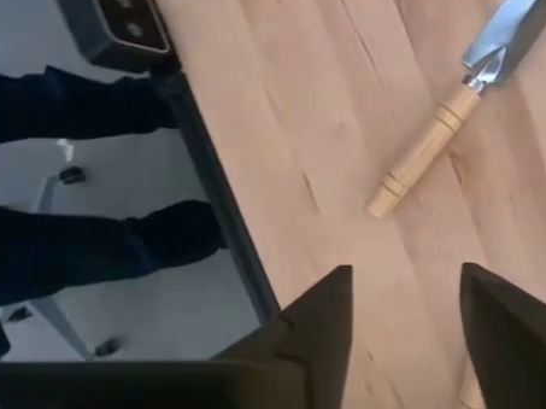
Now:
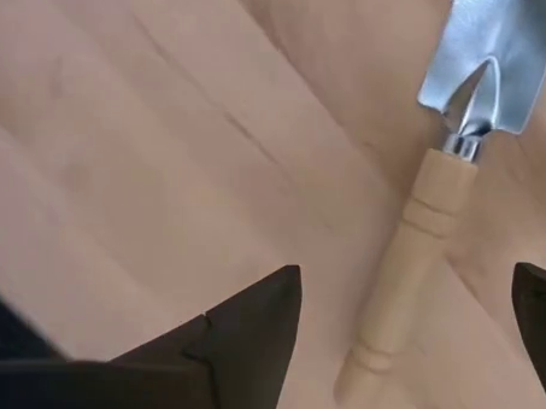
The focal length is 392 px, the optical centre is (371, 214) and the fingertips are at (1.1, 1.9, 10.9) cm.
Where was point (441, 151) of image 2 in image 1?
[464, 84]
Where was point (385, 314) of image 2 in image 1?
[408, 161]
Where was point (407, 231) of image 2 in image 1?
[434, 120]
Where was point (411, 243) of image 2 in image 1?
[434, 126]
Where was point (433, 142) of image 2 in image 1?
[461, 80]
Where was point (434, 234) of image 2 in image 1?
[447, 125]
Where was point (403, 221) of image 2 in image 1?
[433, 116]
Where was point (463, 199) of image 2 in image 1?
[468, 112]
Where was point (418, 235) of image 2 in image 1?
[439, 123]
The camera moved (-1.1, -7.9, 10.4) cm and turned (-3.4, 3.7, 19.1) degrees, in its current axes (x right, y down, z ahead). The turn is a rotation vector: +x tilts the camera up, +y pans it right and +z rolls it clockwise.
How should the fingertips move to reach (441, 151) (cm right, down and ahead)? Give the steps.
Match in image 1: (464, 84)
Lens distortion: small
Without the rotation = (464, 84) rotated by (3.4, -3.7, -19.1) degrees = (388, 40)
Parallax in y = 40 − 151 = -111 px
Pixels from centre = 40 − 214 = -174 px
Depth = (focal length × move down − pixels from centre × move ahead) / parallax = (392 × (-7.9) − (-174) × 10.4) / (-111) = (-3096.8 − (-1809.6)) / (-111) = -1287.2 / (-111) = 11.6 cm
Right of the camera = (x − centre x) × depth / focal length = (441 − 371) × 11.6 / 392 = 2.1 cm
Down from the camera = (y − centre y) × depth / focal length = (151 − 214) × 11.6 / 392 = -1.9 cm
From the fingertips = (right, down, depth) − fingertips = (2.1, -1.9, 11.6) − (1.1, 1.9, 10.9) = (1.0, -3.8, 0.7) cm
Between the fingers? no
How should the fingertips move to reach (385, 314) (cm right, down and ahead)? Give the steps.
Match in image 1: (408, 161)
Lens distortion: small
Without the rotation = (408, 161) rotated by (3.4, -3.7, -19.1) degrees = (360, 133)
Parallax in y = 133 − 314 = -181 px
Pixels from centre = 133 − 214 = -81 px
Depth = (focal length × move down − pixels from centre × move ahead) / parallax = (392 × (-7.9) − (-81) × 10.4) / (-181) = (-3096.8 − (-842.4)) / (-181) = -2254.4 / (-181) = 12.5 cm
Right of the camera = (x − centre x) × depth / focal length = (385 − 371) × 12.5 / 392 = 0.4 cm
Down from the camera = (y − centre y) × depth / focal length = (314 − 214) × 12.5 / 392 = 3.2 cm
From the fingertips = (right, down, depth) − fingertips = (0.4, 3.2, 12.5) − (1.1, 1.9, 10.9) = (-0.7, 1.3, 1.6) cm
Between the fingers? no
